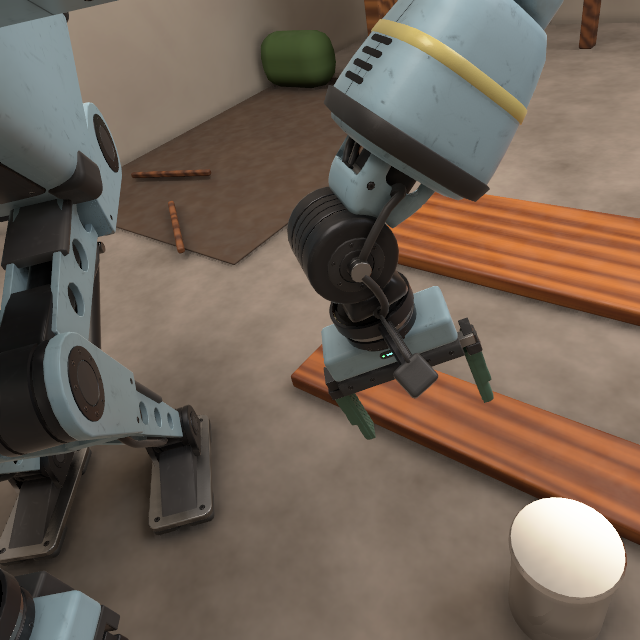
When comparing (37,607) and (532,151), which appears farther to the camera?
(532,151)

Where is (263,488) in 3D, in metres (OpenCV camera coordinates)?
(-0.084, 0.252, 0.821)

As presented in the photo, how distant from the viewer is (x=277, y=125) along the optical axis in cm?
201.0

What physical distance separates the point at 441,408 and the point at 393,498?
0.16 m

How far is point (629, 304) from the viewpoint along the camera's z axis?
93.3cm

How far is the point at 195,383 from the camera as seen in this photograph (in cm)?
102.7

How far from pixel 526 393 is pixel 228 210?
0.99 metres

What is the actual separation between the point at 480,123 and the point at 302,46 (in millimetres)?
2060

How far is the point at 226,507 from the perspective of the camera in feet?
2.65

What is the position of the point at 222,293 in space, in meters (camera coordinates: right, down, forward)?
(-0.220, -0.060, 1.243)

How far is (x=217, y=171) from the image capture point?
177.6cm

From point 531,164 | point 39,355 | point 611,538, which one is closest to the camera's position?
point 39,355

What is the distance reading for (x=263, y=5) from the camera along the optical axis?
2264 mm

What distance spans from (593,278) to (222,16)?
70.73 inches

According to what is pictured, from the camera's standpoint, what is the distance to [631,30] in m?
2.15

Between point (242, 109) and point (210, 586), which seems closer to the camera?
point (210, 586)

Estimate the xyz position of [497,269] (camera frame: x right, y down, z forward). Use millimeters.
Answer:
(346, -98, 1073)

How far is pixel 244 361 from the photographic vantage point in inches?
41.35

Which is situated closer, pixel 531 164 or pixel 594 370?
pixel 594 370

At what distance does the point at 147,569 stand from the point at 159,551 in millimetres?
27

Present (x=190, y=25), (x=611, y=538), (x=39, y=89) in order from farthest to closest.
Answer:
(x=190, y=25)
(x=611, y=538)
(x=39, y=89)

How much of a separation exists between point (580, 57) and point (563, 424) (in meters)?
1.77

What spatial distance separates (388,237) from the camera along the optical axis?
381 millimetres
